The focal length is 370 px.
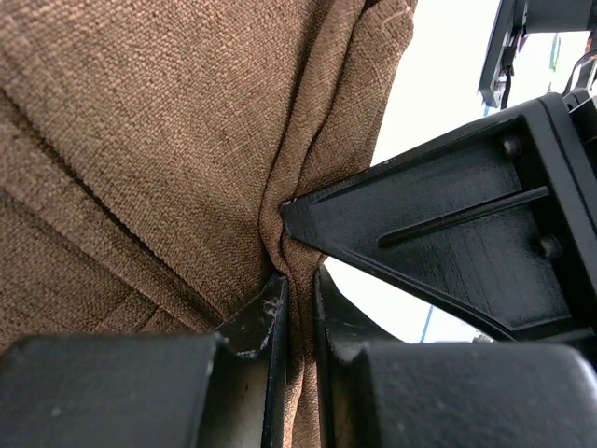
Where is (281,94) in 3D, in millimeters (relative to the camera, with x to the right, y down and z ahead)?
(-7, -42, 117)

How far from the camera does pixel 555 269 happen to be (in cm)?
10.4

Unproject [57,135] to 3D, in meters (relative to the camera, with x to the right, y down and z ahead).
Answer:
(-0.049, -0.018, 0.072)

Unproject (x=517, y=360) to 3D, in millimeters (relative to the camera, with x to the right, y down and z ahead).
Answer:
(20, 13, 34)

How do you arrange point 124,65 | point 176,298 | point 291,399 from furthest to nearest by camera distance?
point 291,399, point 176,298, point 124,65

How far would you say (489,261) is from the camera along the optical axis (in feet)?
0.357

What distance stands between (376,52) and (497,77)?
30.3 centimetres

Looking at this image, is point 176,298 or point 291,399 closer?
point 176,298

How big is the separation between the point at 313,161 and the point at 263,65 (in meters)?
0.034

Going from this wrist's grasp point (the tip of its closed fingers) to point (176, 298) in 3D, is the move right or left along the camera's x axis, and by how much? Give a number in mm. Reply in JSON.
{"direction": "left", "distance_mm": 36}

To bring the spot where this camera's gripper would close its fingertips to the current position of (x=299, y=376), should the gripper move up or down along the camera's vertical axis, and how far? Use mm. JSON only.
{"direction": "down", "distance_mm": 39}

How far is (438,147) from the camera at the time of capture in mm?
107

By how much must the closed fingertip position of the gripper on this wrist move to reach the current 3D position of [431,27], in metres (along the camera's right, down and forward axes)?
(0.080, -0.140, 0.073)

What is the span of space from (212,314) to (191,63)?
0.254 ft

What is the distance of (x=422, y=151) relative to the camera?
0.360 ft

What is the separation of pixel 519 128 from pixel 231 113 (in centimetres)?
8.1

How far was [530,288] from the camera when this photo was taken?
106 mm

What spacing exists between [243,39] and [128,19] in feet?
0.108

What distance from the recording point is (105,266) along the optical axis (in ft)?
0.288

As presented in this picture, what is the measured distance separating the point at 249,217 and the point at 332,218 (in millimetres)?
28

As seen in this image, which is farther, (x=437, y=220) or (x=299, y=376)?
(x=299, y=376)

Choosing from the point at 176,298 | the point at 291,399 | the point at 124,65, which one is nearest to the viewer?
the point at 124,65

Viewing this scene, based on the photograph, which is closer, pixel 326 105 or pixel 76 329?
pixel 76 329

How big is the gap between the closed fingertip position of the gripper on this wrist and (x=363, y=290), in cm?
10.1

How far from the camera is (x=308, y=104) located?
118mm

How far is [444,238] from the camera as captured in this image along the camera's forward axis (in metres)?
0.112

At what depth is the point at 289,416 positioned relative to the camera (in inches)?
5.51
